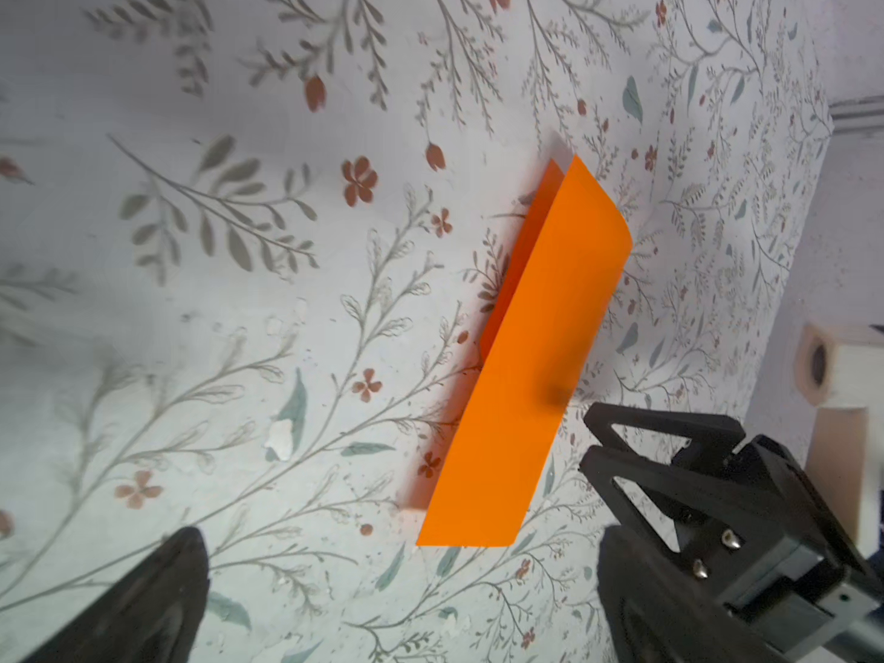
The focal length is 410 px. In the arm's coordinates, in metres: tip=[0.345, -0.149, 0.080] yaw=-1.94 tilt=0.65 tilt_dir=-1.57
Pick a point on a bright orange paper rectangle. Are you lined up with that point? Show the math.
Bright orange paper rectangle: pixel (568, 279)
Spot straight below the gripper: (283, 415)
Gap right in the picture ≈ 0.169 m
Gap up in the picture ≈ 0.035 m
Picture right, in the arm's axes = (cos(yaw), sin(yaw)) = (cos(-1.94), sin(-1.94)) = (-0.361, -0.933)
Picture up, in the arm's axes = (-sin(yaw), cos(yaw)) = (0.933, -0.361)
Move = gap right × picture right + gap up × picture up = 0.169 × (-0.361, -0.933) + 0.035 × (0.933, -0.361) = (-0.028, -0.170) m
Goal = tip + move = (0.345, -0.149) + (-0.028, -0.170) = (0.317, -0.319) m
Length of the move = √((-0.028)² + (-0.170)²) = 0.172 m
Lined up (within 0.02 m)? 0.172 ≥ 0.02, so no
